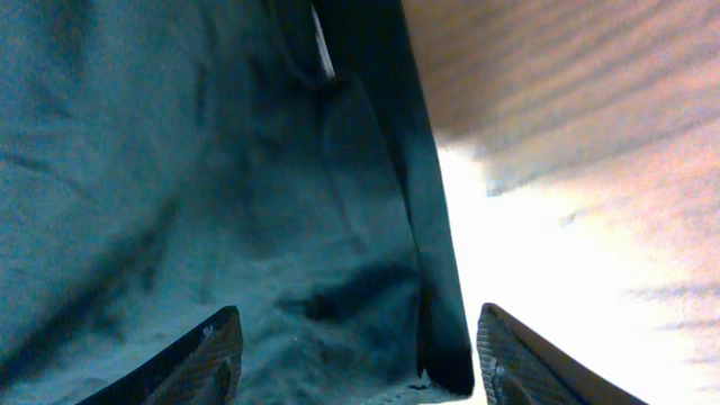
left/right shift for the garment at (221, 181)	Left 5.1 cm
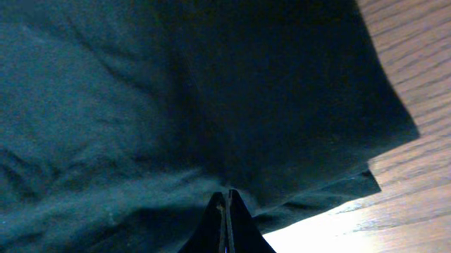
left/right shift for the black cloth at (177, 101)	Left 2.0 cm
